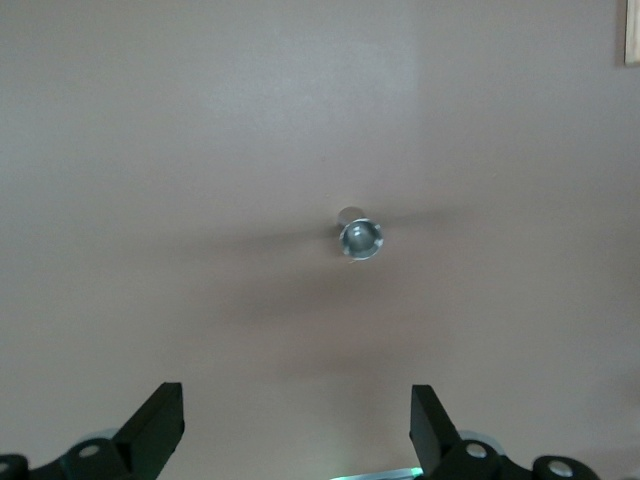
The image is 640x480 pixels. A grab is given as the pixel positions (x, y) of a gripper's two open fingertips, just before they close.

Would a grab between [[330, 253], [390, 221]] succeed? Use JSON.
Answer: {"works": true}

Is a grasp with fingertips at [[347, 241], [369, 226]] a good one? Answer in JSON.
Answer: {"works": false, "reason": "too_narrow"}

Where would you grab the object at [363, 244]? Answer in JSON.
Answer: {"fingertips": [[334, 248], [382, 220]]}

